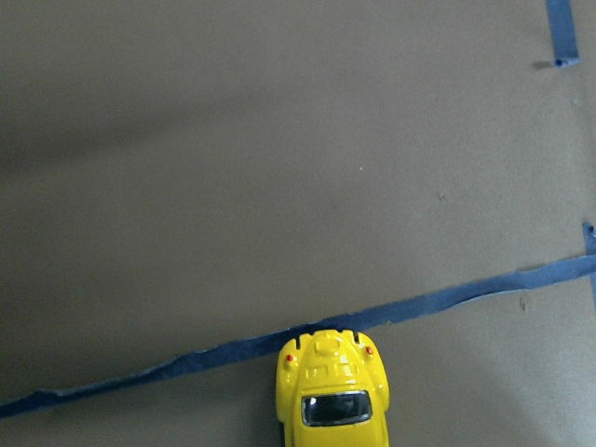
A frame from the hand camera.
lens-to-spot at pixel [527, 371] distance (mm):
199
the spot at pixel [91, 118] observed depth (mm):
179
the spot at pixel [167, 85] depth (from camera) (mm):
178
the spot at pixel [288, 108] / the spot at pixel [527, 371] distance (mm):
162
